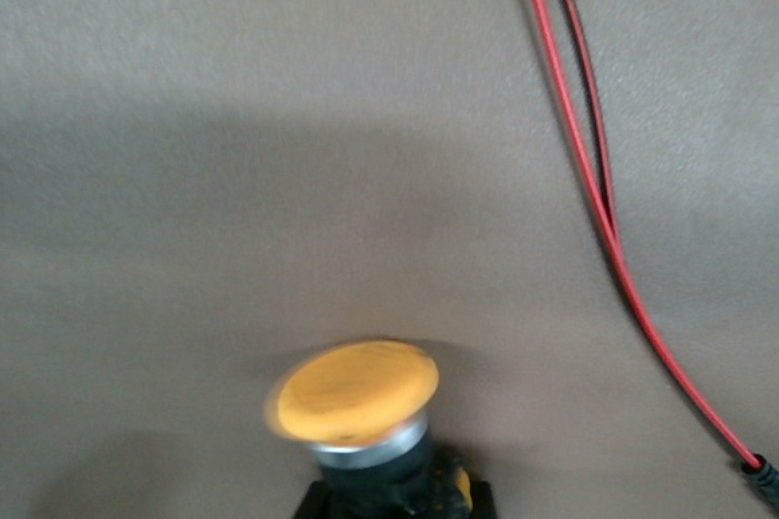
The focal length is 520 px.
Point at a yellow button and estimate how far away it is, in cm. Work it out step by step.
Location: (344, 398)
Edge pixels: (274, 393), (433, 393)
Span in pixels = 433 − 274 = 159 px
Physical span ≈ 4.0 cm
Depth = focal length × physical span ÷ span in pixels = 520 × 4.0 ÷ 159 = 13.1 cm
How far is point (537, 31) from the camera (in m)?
0.12
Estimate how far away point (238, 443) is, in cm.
15.1
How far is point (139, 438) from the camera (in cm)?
15.0
